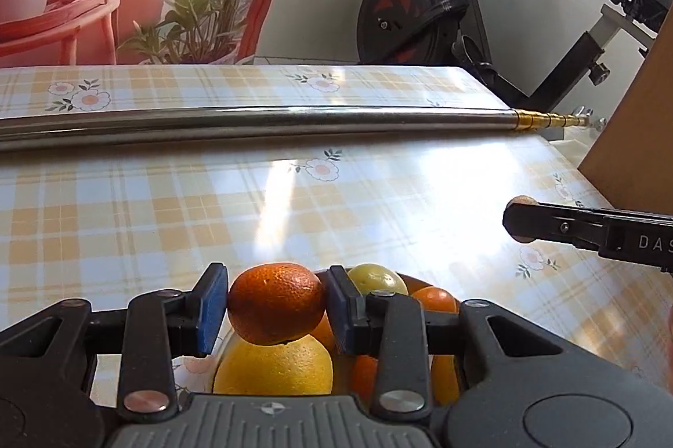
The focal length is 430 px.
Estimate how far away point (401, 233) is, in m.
0.339
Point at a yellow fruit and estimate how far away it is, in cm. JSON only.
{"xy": [293, 368], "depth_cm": 17.4}
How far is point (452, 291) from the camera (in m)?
0.301
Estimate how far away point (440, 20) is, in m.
1.132
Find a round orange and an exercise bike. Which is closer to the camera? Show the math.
Round orange: at (274, 301), depth: about 13.6 cm
Exercise bike: at (419, 10), depth: about 120.4 cm
Comparison: 13.6 < 120.4
Closer to the camera: round orange
